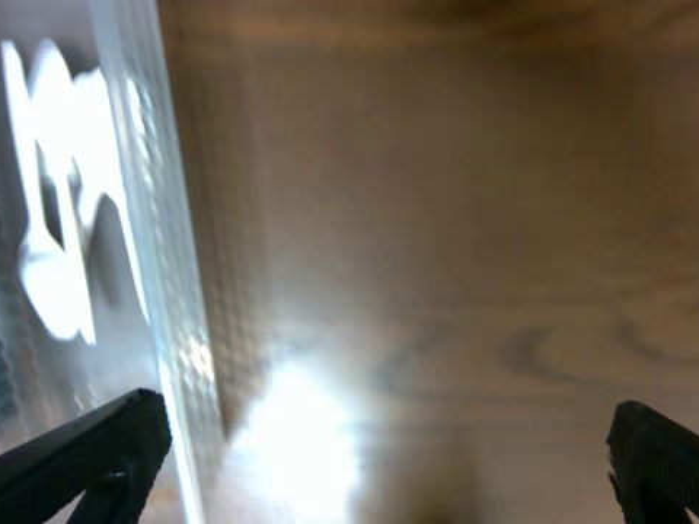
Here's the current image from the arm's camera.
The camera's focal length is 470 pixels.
Q: What about the white plastic spoon located at (44, 271), within 40 cm of the jaw tips?
(1) No
(2) Yes
A: 2
